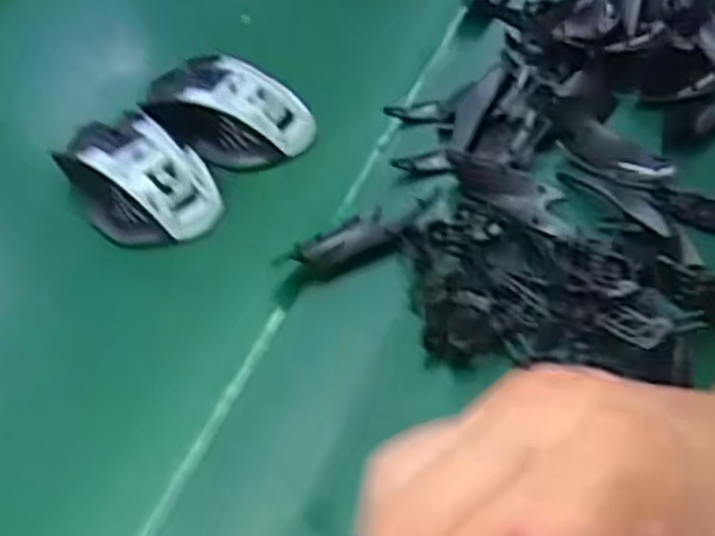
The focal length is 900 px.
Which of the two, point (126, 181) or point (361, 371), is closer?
point (361, 371)

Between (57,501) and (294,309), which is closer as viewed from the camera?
(294,309)

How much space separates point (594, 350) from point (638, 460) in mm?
277

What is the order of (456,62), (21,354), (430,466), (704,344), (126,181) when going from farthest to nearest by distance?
(21,354), (456,62), (126,181), (704,344), (430,466)

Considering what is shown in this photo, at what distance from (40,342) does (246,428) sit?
15.22 inches

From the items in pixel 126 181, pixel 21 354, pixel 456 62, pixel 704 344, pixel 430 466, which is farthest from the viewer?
pixel 21 354

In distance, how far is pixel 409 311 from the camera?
0.488 meters

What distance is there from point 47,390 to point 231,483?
0.406 meters

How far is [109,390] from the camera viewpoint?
0.783 metres

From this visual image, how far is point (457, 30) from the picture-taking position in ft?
2.139

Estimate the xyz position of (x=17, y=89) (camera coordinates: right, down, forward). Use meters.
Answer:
(-0.374, -0.197, 1.008)

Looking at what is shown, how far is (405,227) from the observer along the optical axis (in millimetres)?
510

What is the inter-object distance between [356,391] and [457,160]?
0.168m

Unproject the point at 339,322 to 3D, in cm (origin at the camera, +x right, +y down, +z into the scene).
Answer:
(-1.0, 2.9, 48.4)

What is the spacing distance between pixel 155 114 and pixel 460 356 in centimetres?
24.8

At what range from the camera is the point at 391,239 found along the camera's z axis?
1.667 feet

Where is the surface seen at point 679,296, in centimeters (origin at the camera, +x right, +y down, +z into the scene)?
(17.4, 1.6, 48.2)

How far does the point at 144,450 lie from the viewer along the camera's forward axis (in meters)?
0.794

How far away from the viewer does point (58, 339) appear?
77.5 cm

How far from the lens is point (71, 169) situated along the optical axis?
0.543 meters

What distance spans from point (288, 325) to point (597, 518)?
315mm

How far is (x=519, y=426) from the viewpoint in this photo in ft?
0.679

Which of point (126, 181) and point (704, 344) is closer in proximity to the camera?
point (704, 344)
